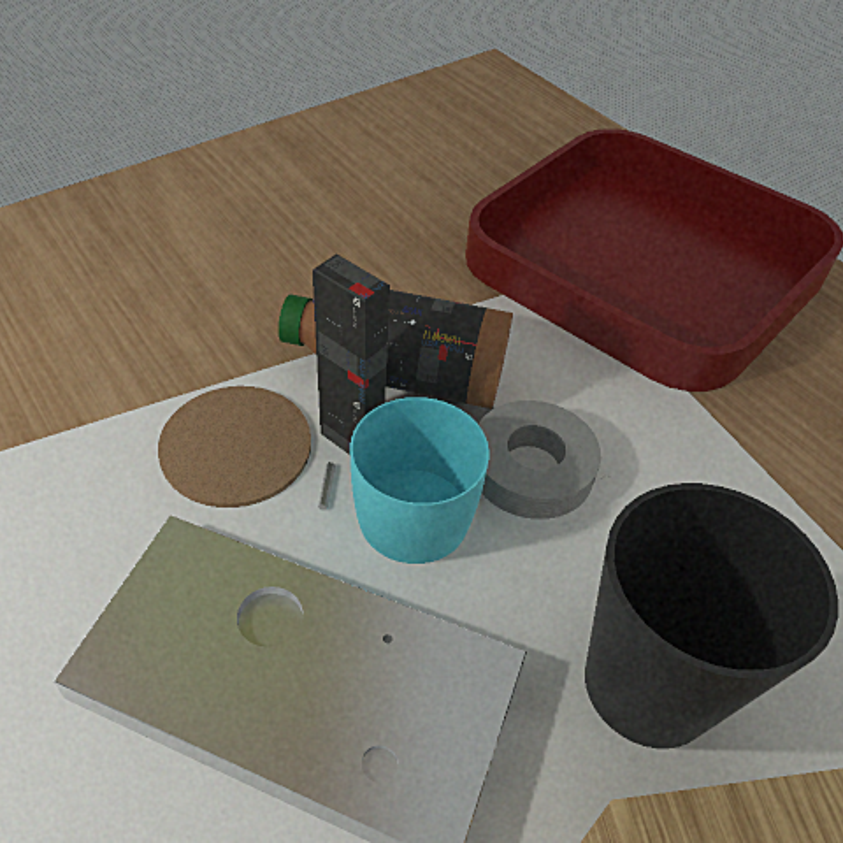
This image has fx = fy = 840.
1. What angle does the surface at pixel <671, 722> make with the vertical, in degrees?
7 degrees
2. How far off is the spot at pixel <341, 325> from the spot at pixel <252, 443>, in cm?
10.8 cm
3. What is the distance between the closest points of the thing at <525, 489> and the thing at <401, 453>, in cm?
0.9 cm
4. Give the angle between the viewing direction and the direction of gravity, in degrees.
41 degrees
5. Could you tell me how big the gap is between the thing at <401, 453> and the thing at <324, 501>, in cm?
1.6 cm
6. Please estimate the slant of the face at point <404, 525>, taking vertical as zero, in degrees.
2 degrees
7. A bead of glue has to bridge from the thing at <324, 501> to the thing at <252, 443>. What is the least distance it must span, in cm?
1.1 cm
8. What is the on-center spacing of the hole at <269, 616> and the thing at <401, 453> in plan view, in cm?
10.0 cm
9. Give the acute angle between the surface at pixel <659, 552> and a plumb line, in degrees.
7 degrees
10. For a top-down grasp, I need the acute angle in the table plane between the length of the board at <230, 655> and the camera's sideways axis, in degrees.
21 degrees
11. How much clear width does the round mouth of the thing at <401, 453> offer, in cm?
6.6 cm
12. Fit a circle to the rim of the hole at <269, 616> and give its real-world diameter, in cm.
3.1 cm
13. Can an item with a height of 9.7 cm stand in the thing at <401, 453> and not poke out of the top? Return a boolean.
false
